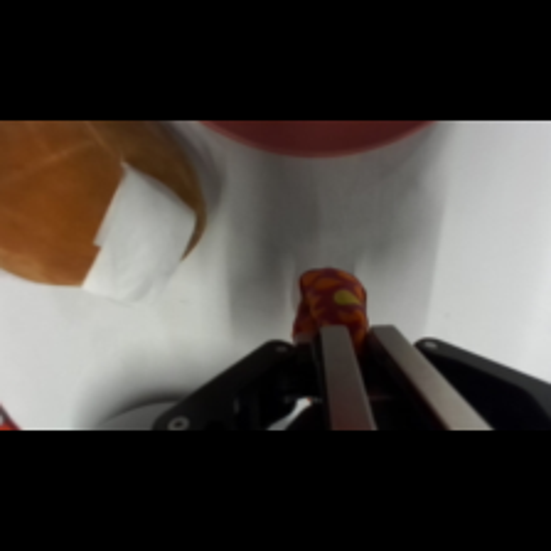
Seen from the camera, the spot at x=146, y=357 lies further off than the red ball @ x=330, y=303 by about 2.8 in.
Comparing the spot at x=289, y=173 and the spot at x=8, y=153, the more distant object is the spot at x=289, y=173.
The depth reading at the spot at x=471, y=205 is 7.0 in.
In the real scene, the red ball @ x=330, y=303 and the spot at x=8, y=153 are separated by 4.8 in, point to point.
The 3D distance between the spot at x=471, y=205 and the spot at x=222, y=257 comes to 6.0 in.
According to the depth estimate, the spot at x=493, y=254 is 7.3 in from the camera.
